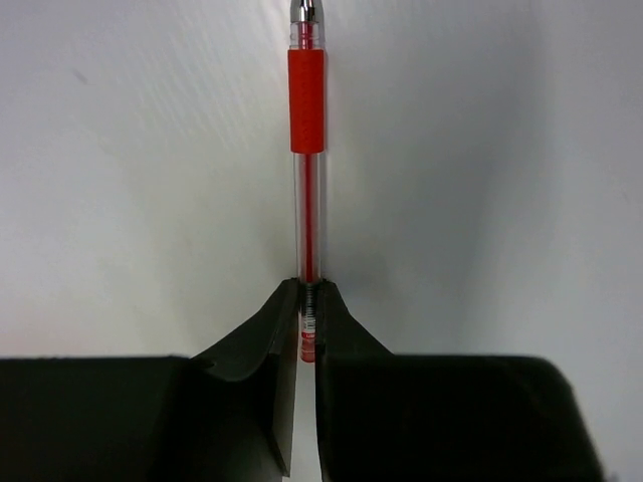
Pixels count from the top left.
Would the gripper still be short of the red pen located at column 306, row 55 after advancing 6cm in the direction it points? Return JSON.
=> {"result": false}
